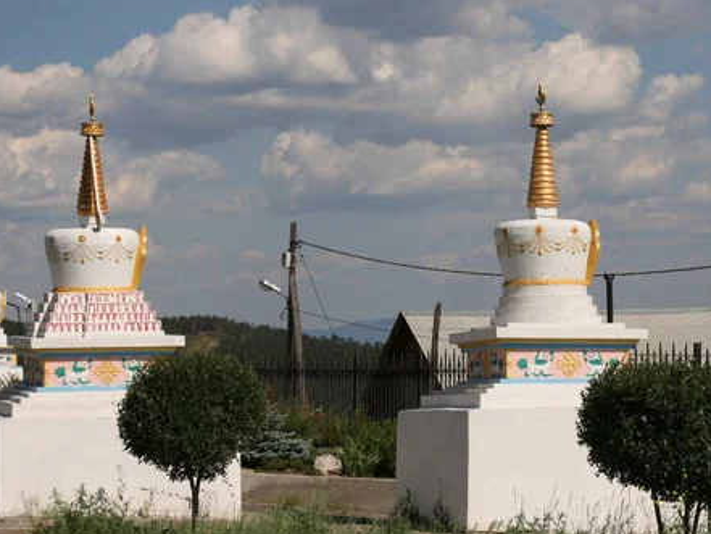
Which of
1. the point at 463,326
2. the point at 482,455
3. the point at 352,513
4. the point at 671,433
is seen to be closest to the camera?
the point at 671,433

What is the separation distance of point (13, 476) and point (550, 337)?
6.58m

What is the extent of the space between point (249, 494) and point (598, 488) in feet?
21.1

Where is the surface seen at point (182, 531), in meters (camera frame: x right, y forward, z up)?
(-1.65, 15.89, -2.53)

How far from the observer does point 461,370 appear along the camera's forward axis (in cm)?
2524

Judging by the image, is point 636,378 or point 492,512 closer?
point 636,378

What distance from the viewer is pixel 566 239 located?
19299 mm

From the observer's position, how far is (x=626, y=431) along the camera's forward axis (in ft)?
47.6

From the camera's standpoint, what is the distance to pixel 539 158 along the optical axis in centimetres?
1999

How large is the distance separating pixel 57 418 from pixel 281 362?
1420 cm

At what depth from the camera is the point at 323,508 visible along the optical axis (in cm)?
1629

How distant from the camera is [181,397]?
16.4 m

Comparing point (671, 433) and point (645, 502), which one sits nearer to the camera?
point (671, 433)

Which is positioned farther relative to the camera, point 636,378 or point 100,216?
point 100,216

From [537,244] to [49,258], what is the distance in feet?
21.2

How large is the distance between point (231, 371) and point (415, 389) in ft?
36.7

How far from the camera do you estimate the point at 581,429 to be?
15.4m

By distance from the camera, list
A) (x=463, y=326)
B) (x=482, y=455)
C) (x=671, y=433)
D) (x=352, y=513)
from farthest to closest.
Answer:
(x=463, y=326), (x=352, y=513), (x=482, y=455), (x=671, y=433)

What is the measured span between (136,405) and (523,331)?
4.69m

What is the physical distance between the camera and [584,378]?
19.0 m

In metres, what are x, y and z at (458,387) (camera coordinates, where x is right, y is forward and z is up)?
(1.21, 19.45, -1.42)

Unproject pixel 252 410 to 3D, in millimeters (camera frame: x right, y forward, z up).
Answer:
(-1045, 16792, -1453)

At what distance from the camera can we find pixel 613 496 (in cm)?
1830
